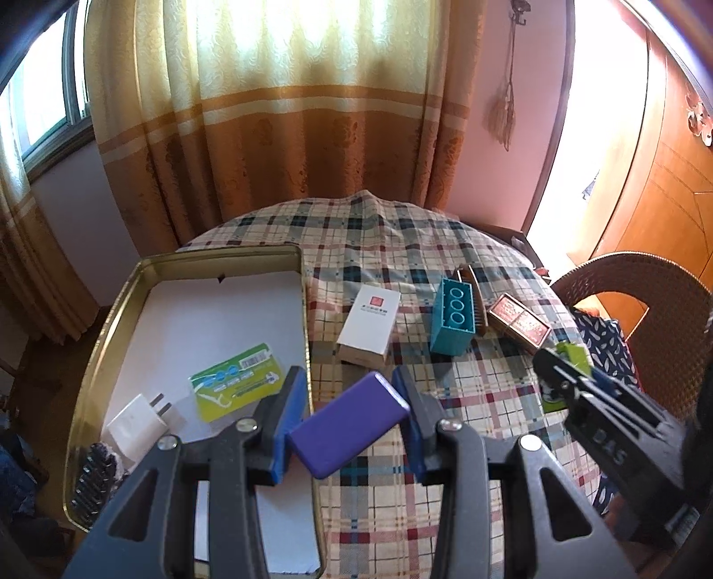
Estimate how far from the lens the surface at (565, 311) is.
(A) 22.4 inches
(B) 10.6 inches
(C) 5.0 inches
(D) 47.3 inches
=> B
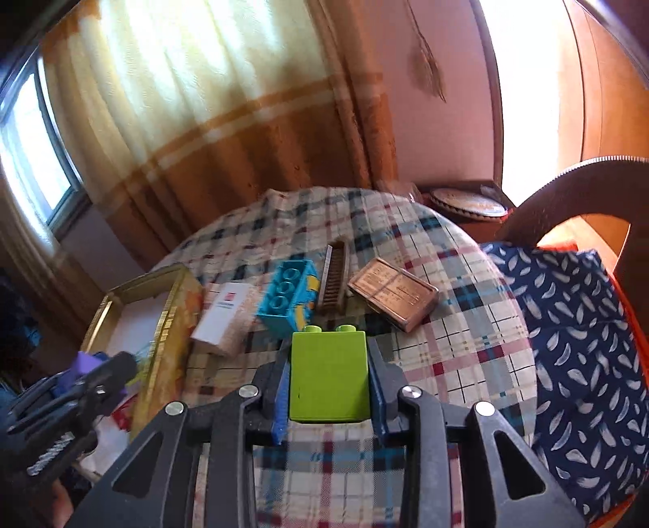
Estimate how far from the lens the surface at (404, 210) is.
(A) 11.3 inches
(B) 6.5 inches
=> A
